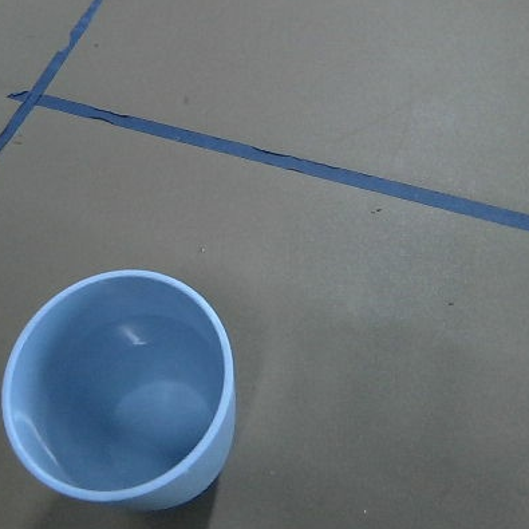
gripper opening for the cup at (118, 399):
7.7cm.
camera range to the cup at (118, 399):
28.2cm.
